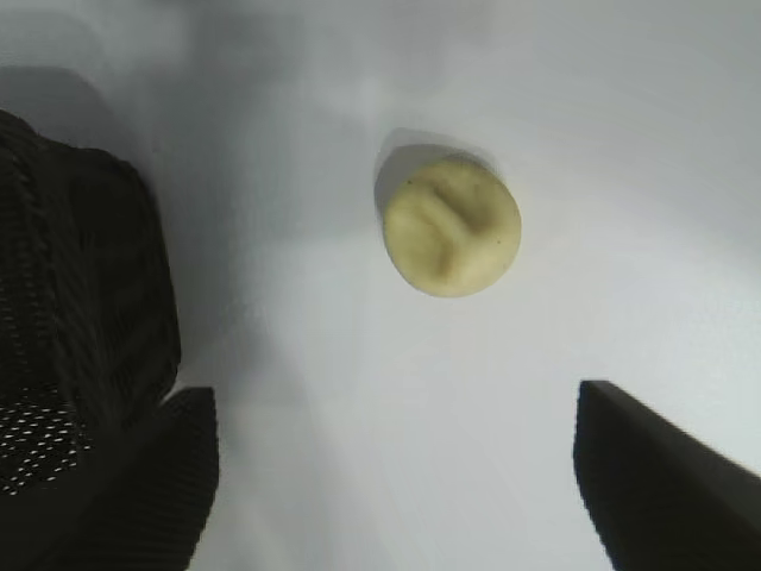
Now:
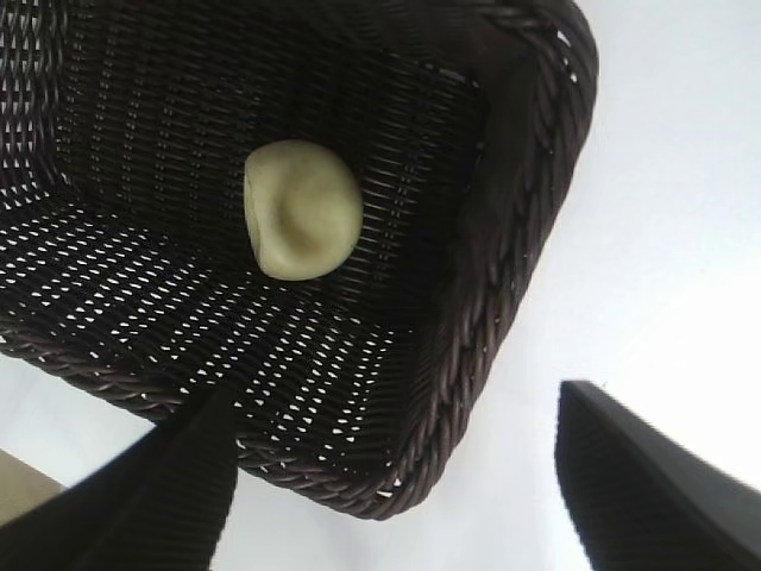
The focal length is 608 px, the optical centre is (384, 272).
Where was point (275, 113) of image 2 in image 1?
out of view
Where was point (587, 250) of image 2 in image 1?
[242, 263]
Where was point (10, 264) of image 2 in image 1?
out of view
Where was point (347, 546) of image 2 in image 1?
out of view
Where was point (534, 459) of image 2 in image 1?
[301, 462]
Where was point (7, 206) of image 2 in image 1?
out of view
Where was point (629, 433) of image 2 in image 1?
on the gripper
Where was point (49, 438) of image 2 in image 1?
out of view
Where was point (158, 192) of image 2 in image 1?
out of view
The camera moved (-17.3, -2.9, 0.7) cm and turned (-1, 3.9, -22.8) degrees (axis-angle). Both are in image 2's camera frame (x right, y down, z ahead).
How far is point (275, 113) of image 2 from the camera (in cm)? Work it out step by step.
Match in image 1: out of view, so can't triangulate
Estimated depth ≈ 29.5 cm
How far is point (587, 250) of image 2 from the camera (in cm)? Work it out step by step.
Match in image 1: (242, 263)
Lens distortion: small
Corrected for the turn = (242, 263) rotated by (1, -3.9, 22.8) degrees = (216, 189)
Shift in x = 216 − 587 = -371 px
Pixels from centre = 216 − 384 = -168 px
Depth = (focal length × move right − pixels from centre × move ahead) / shift = (608 × (-17.3) − (-168) × 0.7) / (-371) = (-10518.4 − (-117.6)) / (-371) = -10400.8 / (-371) = 28.0 cm
